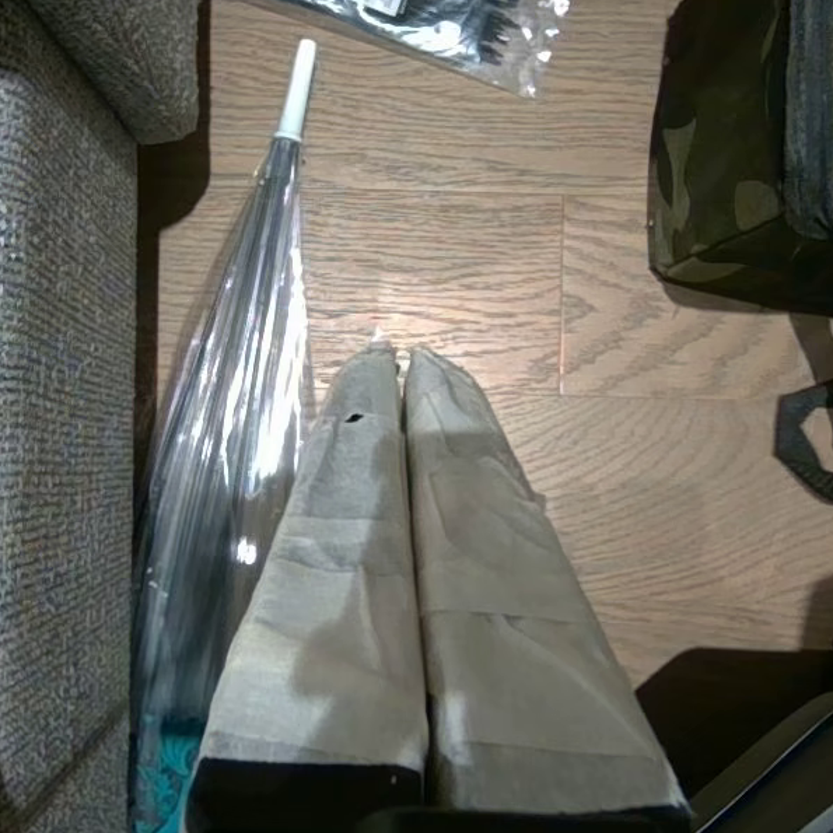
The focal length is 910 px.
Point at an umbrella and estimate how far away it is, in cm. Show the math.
Pixel: (238, 405)
Endpoints: (131, 829), (299, 159)
Span in the image = √((299 − 131)² + (829 − 159)²) = 691 px
Physical span ≈ 41.0 cm
Distance from the camera = focal length × physical span / span in the image = 910 × 41.0 / 691 = 54.0 cm
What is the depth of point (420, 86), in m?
0.605
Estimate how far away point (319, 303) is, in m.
0.606
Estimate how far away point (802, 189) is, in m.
0.419
